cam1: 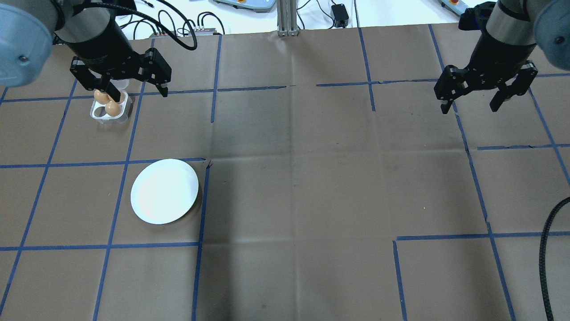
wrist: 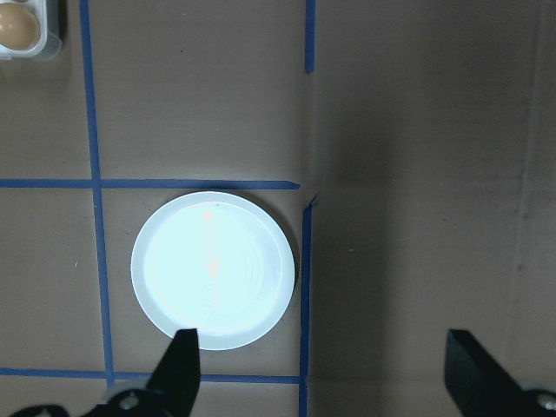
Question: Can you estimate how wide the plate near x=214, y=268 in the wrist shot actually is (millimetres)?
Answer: Roughly 184 millimeters

